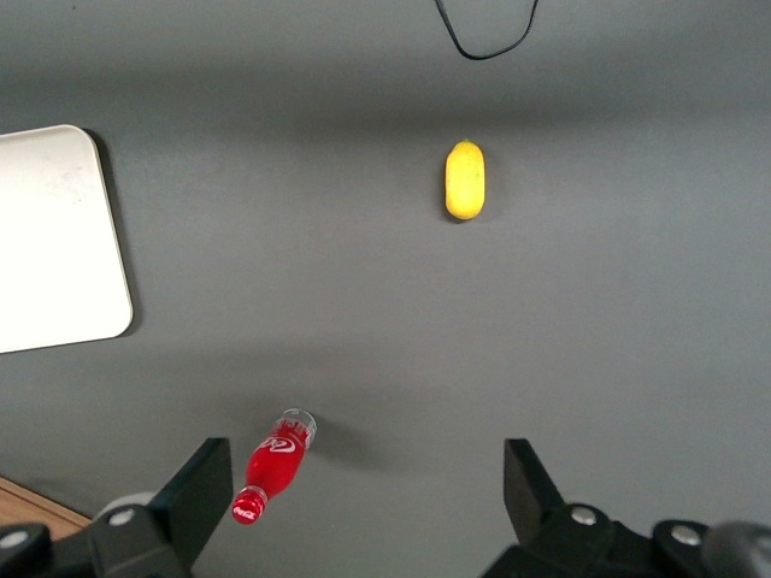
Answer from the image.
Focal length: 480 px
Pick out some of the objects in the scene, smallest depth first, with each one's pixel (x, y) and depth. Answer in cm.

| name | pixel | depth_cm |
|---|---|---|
| red soda bottle | [276, 463] | 49.0 |
| yellow oblong object | [465, 174] | 50.7 |

